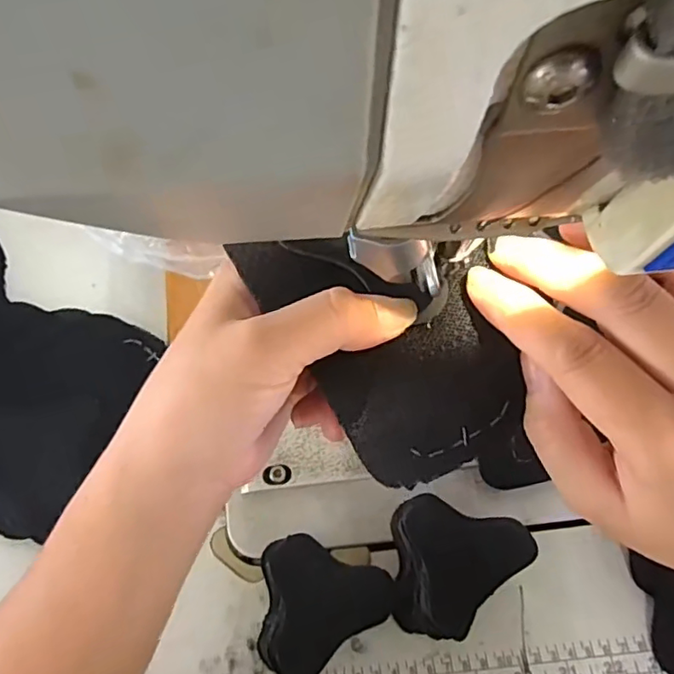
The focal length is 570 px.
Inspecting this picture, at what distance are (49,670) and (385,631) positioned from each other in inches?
7.16

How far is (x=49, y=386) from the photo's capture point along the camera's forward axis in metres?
0.404

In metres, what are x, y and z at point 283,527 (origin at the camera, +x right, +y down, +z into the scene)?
(-0.032, 0.117, 0.341)

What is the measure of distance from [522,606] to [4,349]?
1.204 ft

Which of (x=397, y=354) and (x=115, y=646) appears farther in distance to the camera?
(x=115, y=646)

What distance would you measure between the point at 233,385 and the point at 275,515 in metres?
0.193

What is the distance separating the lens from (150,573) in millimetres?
212

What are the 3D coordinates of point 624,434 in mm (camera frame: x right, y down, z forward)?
(82, 28, 161)

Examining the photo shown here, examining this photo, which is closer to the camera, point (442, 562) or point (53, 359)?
point (442, 562)

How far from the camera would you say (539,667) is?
31.0 centimetres

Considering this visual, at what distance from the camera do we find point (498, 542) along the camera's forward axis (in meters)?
0.303

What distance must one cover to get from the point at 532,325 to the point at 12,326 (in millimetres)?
359

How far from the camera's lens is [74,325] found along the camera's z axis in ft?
1.444

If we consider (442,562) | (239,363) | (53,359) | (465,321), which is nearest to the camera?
(239,363)

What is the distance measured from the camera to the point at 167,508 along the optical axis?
0.201 m

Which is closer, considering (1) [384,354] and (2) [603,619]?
(1) [384,354]

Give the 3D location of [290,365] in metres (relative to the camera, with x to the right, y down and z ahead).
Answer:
(-0.014, 0.009, 0.178)

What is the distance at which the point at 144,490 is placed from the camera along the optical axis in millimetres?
190

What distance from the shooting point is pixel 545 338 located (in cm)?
17.2

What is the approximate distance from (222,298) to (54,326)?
0.929 feet

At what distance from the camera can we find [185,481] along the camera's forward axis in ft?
0.642

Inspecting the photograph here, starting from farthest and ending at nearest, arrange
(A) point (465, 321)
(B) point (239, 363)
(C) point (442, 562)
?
1. (C) point (442, 562)
2. (A) point (465, 321)
3. (B) point (239, 363)

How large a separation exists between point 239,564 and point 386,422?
20.3cm
